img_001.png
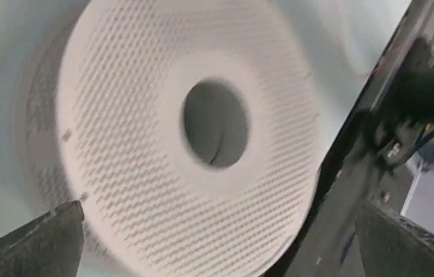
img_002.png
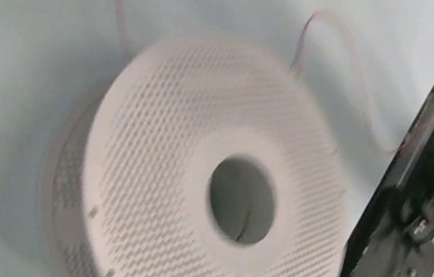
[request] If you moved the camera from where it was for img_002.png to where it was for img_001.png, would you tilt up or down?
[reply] down
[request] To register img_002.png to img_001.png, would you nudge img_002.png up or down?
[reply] up
